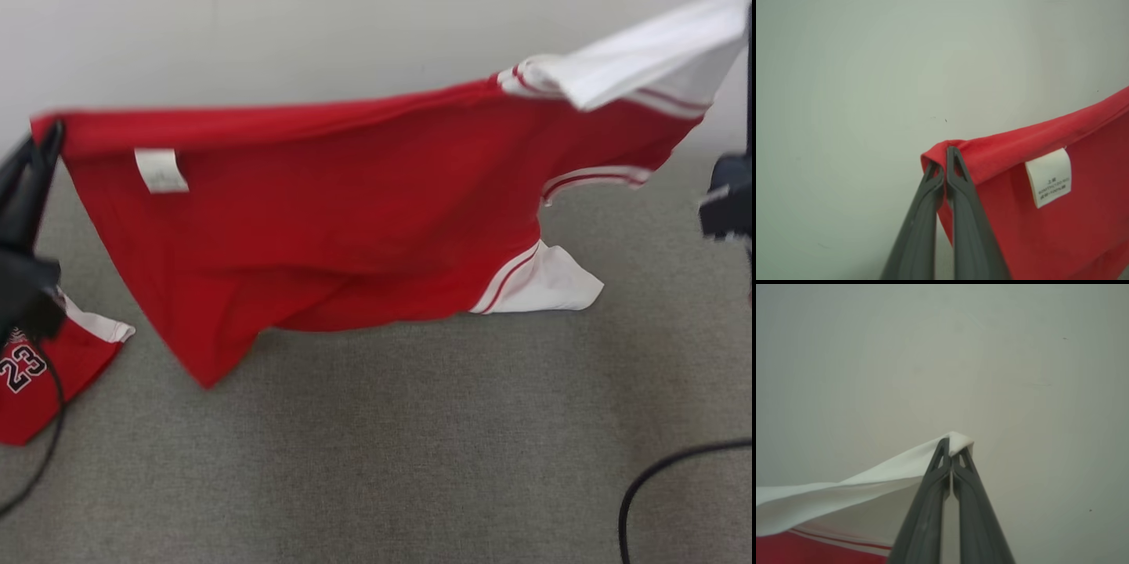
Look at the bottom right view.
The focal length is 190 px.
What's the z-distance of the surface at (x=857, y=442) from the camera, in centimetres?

It's about 45.2cm away.

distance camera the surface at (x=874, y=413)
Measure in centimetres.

That's 44.5cm.

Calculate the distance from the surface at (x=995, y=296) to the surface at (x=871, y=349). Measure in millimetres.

Somewhere around 292mm.

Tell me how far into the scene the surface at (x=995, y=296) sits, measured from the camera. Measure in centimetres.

Approximately 41.5cm.

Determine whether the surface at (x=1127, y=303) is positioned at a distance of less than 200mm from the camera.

No

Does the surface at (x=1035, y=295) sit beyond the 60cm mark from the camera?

No

